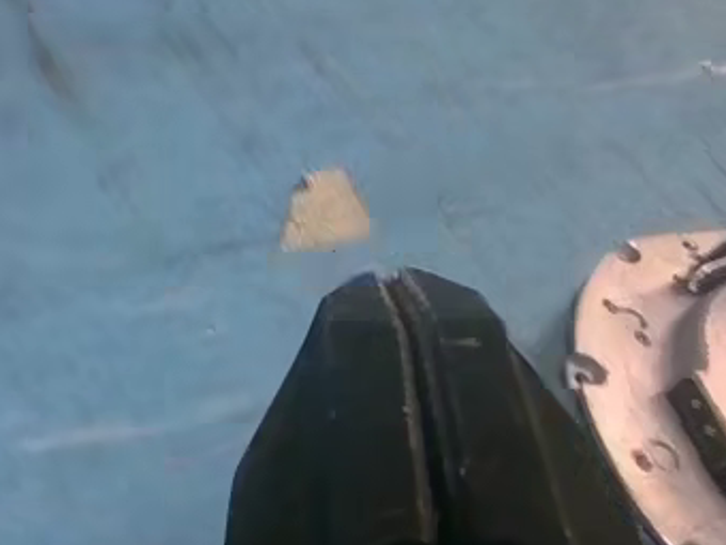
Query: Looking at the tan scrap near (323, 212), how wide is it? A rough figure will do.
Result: Approximately 2 cm.
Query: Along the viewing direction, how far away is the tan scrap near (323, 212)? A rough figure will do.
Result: Approximately 22 cm.
